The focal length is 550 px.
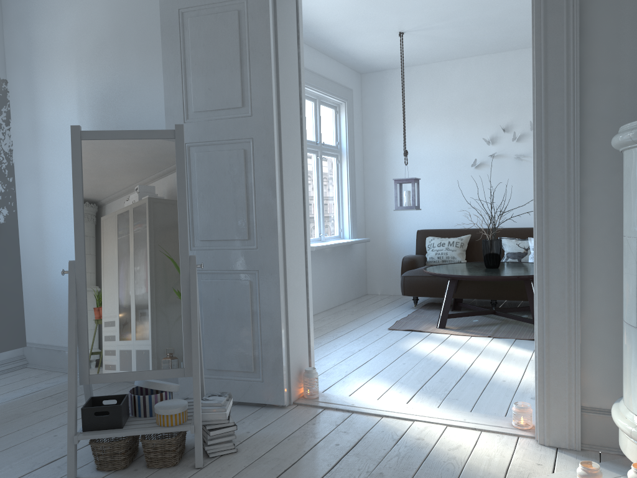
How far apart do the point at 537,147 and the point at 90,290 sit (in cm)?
205

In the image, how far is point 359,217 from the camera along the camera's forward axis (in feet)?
22.8

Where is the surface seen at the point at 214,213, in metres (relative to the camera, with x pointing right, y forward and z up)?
(-0.58, 3.08, 0.20)

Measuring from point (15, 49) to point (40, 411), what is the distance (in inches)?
101

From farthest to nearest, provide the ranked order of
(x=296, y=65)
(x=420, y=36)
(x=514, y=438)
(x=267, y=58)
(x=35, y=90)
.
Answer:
(x=420, y=36) > (x=35, y=90) > (x=296, y=65) > (x=267, y=58) > (x=514, y=438)

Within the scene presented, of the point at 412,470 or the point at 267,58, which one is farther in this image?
the point at 267,58

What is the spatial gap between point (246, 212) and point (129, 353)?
0.98m

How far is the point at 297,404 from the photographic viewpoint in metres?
3.11

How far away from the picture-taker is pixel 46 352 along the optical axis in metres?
4.02

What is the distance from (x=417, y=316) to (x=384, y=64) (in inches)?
121

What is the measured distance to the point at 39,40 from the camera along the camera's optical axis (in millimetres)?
3842

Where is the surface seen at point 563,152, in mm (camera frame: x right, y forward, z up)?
(1044, 2345, 412)

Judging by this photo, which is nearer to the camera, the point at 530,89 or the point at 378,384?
the point at 378,384

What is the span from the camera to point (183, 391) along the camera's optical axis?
3.23 m

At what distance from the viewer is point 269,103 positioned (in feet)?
9.63

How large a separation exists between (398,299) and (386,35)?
299 cm

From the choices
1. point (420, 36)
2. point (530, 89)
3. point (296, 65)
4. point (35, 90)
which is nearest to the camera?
point (296, 65)

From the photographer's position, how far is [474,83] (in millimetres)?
6373

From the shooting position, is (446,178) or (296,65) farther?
(446,178)

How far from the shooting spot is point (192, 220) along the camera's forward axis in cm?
314

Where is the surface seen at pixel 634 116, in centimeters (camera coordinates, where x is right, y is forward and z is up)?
(130, 226, 54)

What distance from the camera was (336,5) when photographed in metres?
4.65

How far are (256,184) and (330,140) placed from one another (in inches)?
139
